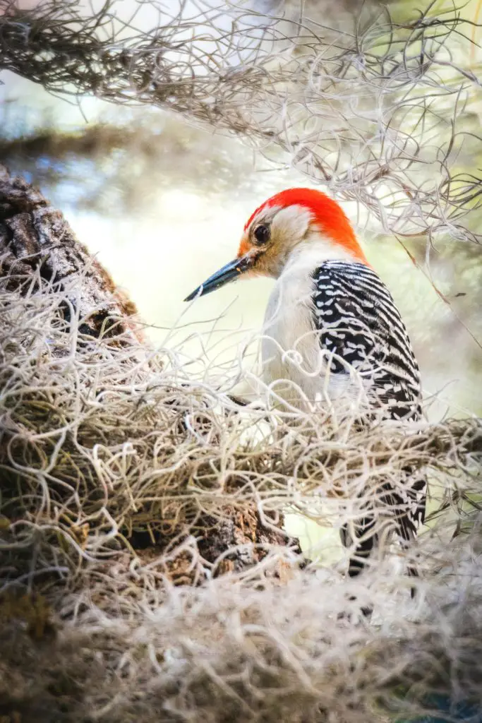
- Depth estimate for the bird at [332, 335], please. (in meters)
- 0.440 m
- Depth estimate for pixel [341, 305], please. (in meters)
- 0.452 m
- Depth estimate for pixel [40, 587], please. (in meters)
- 0.339 m
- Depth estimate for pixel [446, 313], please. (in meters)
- 0.519 m
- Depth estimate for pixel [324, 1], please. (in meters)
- 0.463 m
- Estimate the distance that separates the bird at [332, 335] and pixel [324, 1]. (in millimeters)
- 158 mm
